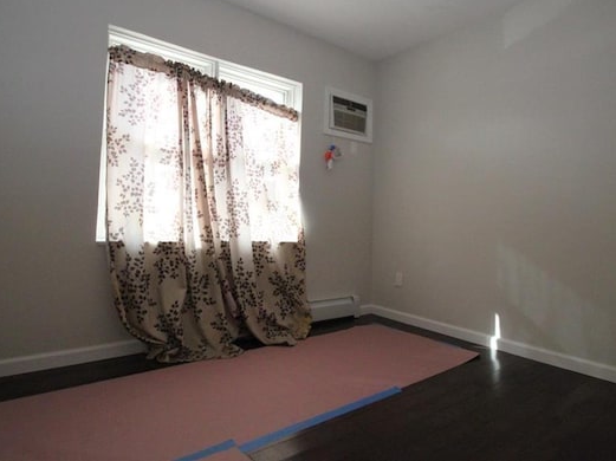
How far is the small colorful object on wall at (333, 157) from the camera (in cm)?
324.8
